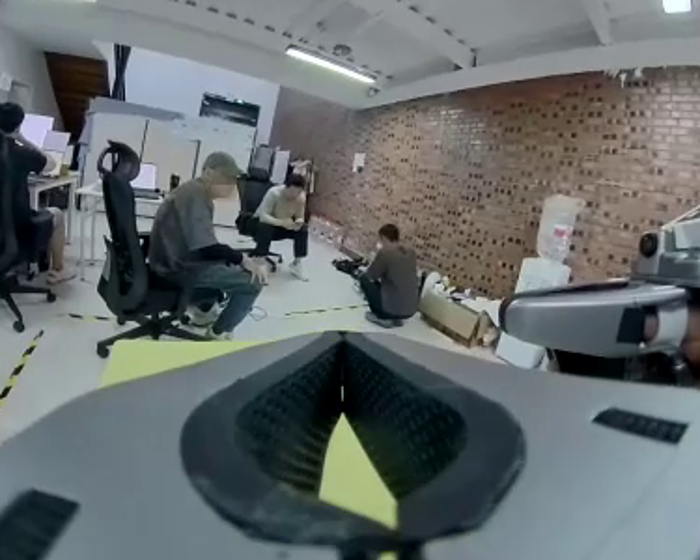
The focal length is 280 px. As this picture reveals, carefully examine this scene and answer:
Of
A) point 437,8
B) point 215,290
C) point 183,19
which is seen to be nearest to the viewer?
point 215,290

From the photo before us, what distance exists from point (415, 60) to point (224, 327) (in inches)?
145.98

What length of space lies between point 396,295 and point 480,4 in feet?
8.666

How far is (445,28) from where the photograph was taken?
202.5cm

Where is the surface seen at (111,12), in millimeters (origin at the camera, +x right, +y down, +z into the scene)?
(-2898, -2936, 1650)

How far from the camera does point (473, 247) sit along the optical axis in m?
2.747

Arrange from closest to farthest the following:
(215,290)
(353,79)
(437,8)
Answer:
(215,290) < (437,8) < (353,79)

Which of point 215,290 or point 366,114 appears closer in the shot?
point 215,290

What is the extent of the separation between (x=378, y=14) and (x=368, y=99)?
2.236 meters

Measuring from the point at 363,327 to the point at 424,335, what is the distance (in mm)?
549

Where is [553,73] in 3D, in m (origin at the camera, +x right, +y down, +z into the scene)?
(1.856, -1.668, 1.724)

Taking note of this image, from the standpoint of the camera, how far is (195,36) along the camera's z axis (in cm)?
235.7

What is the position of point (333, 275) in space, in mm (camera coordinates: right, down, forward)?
(-204, -53, 3483)

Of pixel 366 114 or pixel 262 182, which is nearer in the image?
pixel 262 182

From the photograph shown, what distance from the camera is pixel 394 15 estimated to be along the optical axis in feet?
5.859

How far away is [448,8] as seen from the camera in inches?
66.53

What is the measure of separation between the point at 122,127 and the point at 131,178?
383.3 cm

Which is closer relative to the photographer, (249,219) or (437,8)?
(437,8)

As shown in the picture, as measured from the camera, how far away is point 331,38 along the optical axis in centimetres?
259.1

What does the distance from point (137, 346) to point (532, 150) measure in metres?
2.894

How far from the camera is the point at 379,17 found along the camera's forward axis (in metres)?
1.783

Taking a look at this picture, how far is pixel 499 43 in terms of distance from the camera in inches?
81.06

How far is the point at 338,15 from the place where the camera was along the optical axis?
208.6cm
